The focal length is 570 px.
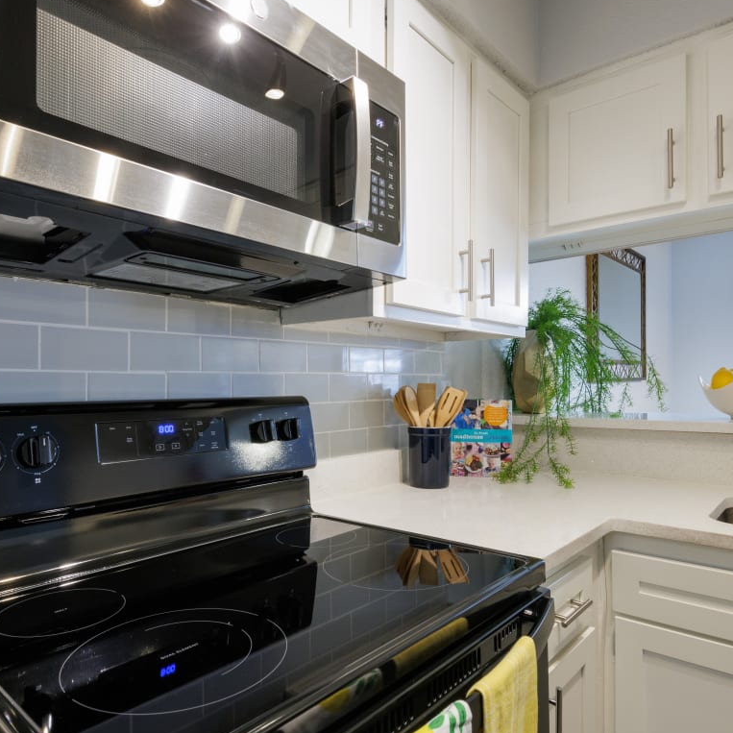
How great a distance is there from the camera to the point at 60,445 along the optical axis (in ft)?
2.95

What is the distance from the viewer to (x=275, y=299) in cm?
132

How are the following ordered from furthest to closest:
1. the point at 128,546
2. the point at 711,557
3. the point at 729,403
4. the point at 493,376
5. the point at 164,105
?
the point at 493,376, the point at 729,403, the point at 711,557, the point at 128,546, the point at 164,105

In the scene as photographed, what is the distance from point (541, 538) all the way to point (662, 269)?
352cm

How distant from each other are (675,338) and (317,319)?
3.80 meters

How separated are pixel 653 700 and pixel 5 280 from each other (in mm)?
1563

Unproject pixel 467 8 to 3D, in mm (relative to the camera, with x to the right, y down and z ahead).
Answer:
(268, -959, 1591)

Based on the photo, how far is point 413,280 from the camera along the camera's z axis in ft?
4.54

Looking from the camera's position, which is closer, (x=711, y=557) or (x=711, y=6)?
(x=711, y=557)

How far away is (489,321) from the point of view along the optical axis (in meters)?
1.70

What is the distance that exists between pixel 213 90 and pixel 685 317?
4248 mm

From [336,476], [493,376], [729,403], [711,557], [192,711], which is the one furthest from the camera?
[493,376]

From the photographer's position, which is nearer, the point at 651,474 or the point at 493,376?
the point at 651,474

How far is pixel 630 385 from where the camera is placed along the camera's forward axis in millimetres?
3357

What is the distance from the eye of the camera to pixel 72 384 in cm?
102

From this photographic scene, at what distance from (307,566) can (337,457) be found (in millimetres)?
597

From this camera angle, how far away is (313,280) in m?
1.16

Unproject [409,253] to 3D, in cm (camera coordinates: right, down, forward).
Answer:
(10, -27, 139)

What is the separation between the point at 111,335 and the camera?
3.54ft

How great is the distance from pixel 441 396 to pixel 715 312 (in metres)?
3.43

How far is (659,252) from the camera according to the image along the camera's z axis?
398 centimetres

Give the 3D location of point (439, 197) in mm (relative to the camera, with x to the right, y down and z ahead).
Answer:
(185, -431, 1497)

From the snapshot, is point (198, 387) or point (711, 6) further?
point (711, 6)
